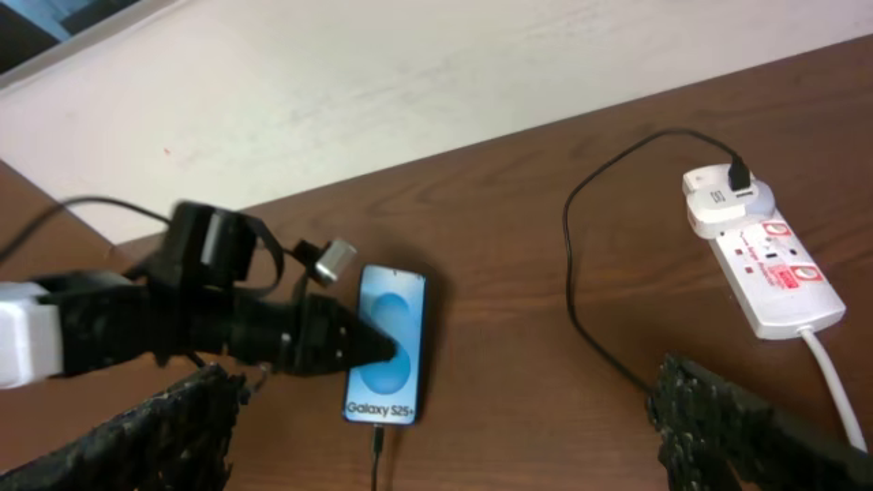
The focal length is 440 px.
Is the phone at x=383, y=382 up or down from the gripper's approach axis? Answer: down
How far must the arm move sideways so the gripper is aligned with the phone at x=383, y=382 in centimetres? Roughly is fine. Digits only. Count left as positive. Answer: 5
